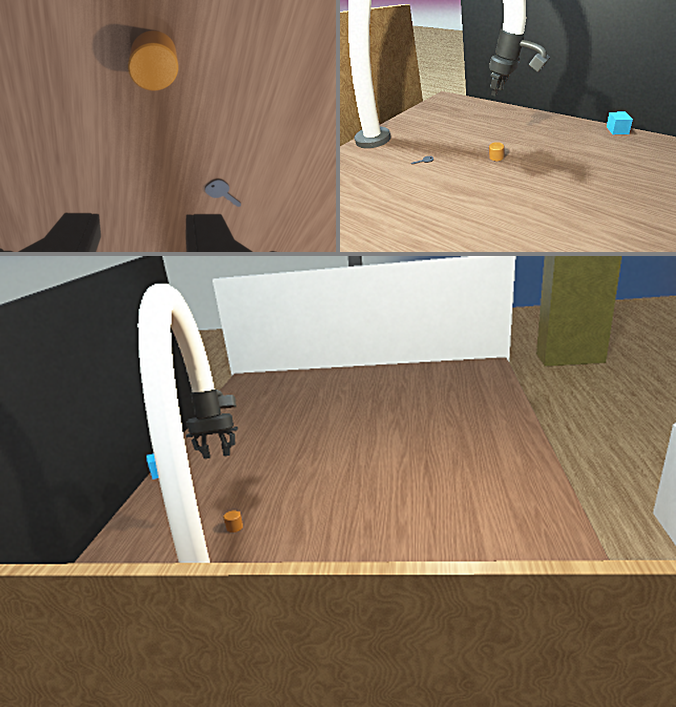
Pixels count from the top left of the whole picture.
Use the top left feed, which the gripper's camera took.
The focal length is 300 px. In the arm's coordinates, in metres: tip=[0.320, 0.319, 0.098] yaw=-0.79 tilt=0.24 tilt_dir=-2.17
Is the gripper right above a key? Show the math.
Key: pixel (220, 190)
Spot straight below the gripper: (150, 67)
Offset right in the picture ≈ 0.073 m
Offset up in the picture ≈ -0.161 m
Picture right, in the arm's axes = (cos(yaw), sin(yaw)) = (cos(-0.79), sin(-0.79)) = (0.704, -0.710)
Picture up, in the arm's axes = (-sin(yaw), cos(yaw)) = (0.710, 0.704)
Move = offset right · picture right + offset up · picture up = 0.073 · (0.704, -0.710) + (-0.161) · (0.710, 0.704) = (-0.063, -0.165) m
Goal = tip + move = (0.320, 0.319) + (-0.063, -0.165) = (0.257, 0.154) m
Distance to move = √((-0.063)² + (-0.165)²) = 0.177 m
Lined up (within 0.02 m)? 0.177 ≥ 0.02, so no
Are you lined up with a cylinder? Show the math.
Cylinder: pixel (152, 61)
Spot straight below the gripper: (150, 67)
Offset right in the picture ≈ 0.003 m
Offset up in the picture ≈ 0.006 m
Picture right, in the arm's axes = (cos(yaw), sin(yaw)) = (cos(-0.79), sin(-0.79)) = (0.704, -0.710)
Picture up, in the arm's axes = (-sin(yaw), cos(yaw)) = (0.710, 0.704)
Move = offset right · picture right + offset up · picture up = 0.003 · (0.704, -0.710) + 0.006 · (0.710, 0.704) = (0.006, 0.002) m
Goal = tip + move = (0.320, 0.319) + (0.006, 0.002) = (0.326, 0.321) m
Distance to move = √(0.006² + 0.002²) = 0.006 m
Lined up (within 0.02 m)? 0.006 < 0.02, so yes
